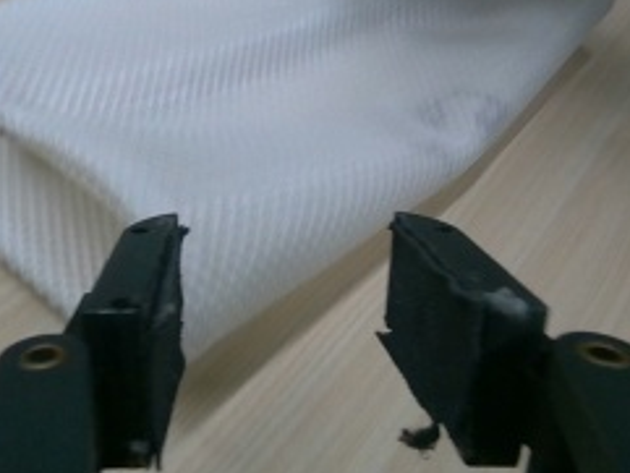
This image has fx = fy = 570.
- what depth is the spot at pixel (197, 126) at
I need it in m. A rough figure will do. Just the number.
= 0.22
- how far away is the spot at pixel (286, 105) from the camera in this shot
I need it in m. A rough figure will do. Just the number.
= 0.24
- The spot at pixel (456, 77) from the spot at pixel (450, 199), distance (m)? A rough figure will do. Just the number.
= 0.07
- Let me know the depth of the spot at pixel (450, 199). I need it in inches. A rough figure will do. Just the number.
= 9
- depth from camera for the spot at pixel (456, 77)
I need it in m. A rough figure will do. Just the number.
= 0.27
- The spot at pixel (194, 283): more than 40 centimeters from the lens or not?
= No
